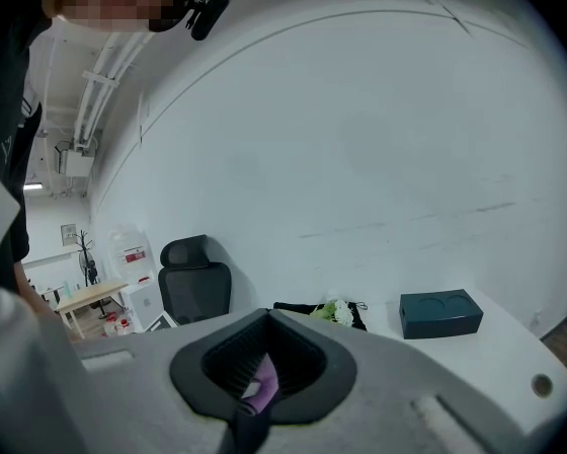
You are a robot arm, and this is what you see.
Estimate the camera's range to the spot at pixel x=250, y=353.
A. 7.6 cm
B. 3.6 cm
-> A
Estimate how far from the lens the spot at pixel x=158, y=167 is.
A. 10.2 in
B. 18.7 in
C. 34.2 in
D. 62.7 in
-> C
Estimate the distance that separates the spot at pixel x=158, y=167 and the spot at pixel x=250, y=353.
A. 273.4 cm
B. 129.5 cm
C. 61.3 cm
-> B
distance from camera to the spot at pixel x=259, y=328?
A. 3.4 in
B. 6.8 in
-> A
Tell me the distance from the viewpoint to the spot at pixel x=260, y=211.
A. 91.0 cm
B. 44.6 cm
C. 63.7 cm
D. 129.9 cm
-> C
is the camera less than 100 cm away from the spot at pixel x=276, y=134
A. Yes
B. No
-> A
